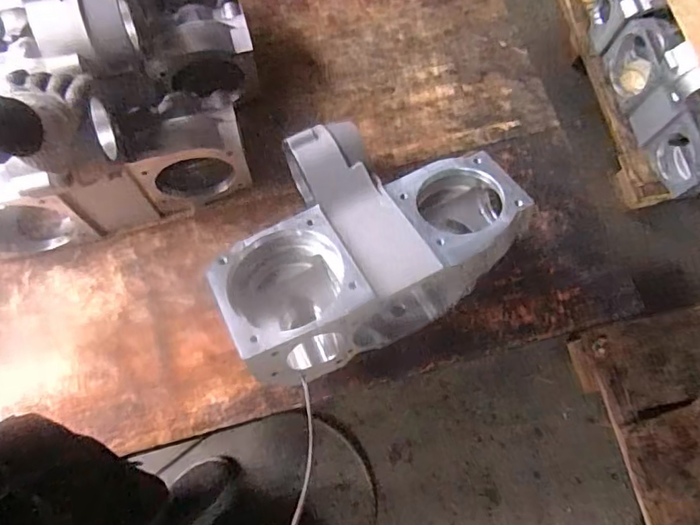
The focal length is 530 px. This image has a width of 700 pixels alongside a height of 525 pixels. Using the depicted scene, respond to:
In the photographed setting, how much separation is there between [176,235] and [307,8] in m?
0.508

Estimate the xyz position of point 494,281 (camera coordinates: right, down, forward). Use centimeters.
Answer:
(23.6, 3.0, 87.6)

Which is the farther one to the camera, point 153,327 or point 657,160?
point 657,160

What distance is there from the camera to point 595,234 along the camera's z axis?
922mm

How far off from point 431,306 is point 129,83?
1.893 ft

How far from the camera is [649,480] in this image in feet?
3.706

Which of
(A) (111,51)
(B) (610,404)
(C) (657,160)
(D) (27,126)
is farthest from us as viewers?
(C) (657,160)

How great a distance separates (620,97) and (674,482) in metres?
0.926

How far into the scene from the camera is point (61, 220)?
0.864 meters

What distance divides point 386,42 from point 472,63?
170 mm

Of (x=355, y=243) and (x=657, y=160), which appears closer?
(x=355, y=243)

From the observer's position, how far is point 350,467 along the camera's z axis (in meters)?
1.194

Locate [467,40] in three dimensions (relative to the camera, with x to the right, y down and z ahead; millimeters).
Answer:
(225, -426, 1025)

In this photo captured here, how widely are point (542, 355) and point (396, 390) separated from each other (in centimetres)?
36.1

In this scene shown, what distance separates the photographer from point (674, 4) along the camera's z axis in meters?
1.105

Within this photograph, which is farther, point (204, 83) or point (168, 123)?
point (204, 83)

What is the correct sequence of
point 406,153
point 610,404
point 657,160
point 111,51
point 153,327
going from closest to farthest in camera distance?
point 111,51 < point 153,327 < point 406,153 < point 610,404 < point 657,160

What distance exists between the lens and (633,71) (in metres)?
1.432

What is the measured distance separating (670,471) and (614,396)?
178mm

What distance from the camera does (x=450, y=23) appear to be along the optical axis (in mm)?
1035

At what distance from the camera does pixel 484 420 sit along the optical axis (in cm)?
125.8

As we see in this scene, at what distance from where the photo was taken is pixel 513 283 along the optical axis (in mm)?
877

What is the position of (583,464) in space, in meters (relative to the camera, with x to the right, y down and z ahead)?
(0.529, 0.459, 1.222)
